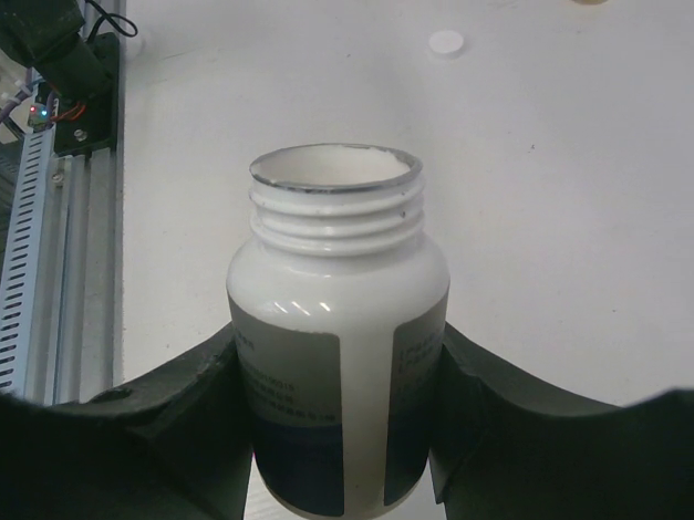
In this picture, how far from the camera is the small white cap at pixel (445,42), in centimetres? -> 49.5
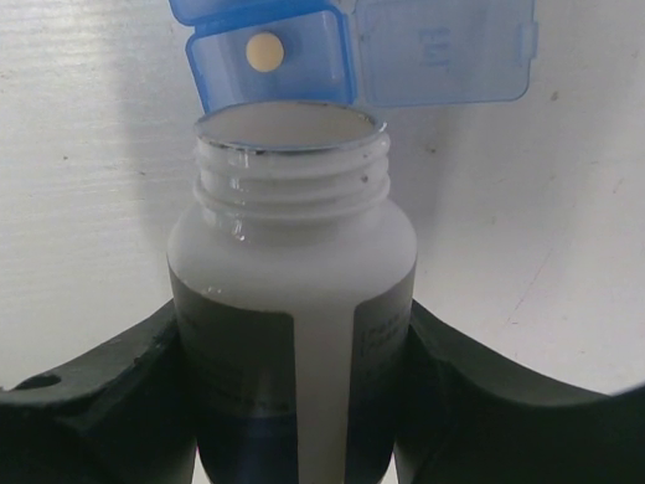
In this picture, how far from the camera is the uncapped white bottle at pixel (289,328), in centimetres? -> 8.1
